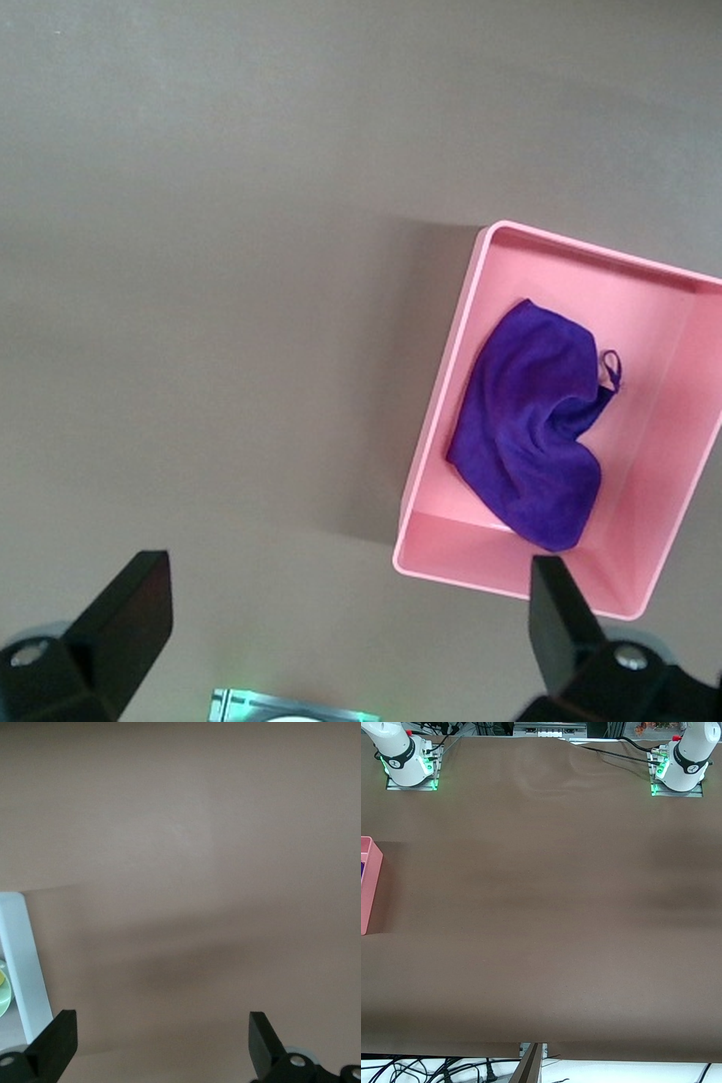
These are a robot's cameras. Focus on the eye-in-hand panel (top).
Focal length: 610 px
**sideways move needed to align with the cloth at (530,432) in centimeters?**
right: 14.0

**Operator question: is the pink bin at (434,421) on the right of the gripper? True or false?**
true

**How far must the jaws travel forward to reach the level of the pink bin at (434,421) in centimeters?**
35.2

